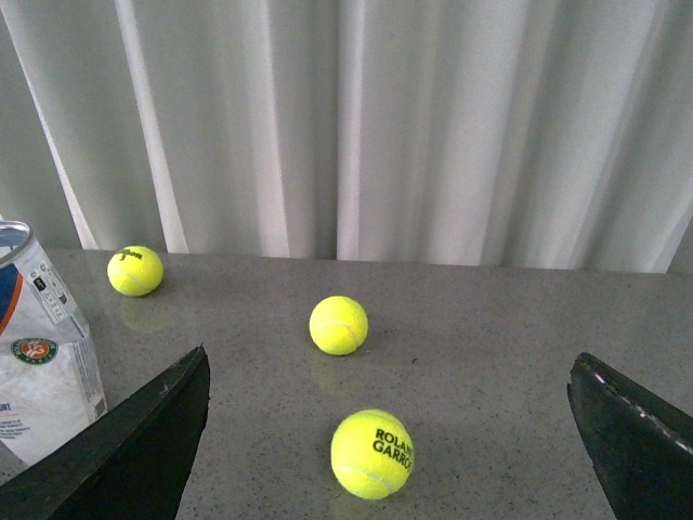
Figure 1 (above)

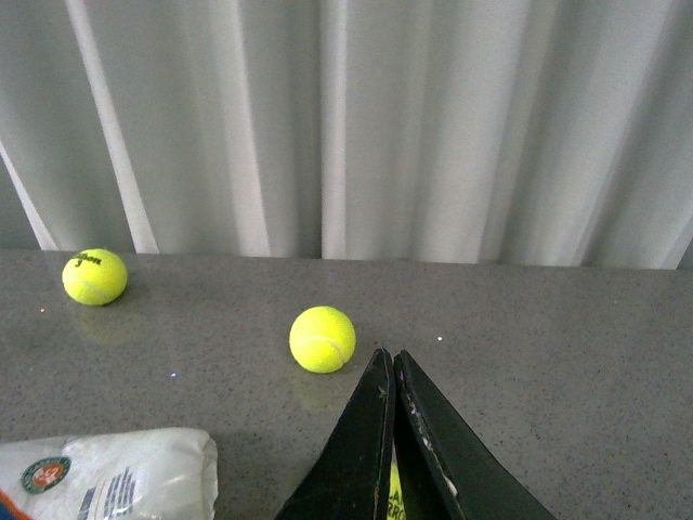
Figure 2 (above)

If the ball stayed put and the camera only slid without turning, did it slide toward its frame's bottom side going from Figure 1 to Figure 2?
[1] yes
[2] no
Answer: 1
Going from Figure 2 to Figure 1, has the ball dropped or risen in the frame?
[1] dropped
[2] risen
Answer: 1
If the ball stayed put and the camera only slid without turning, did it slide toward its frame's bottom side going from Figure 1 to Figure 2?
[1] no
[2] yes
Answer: 2
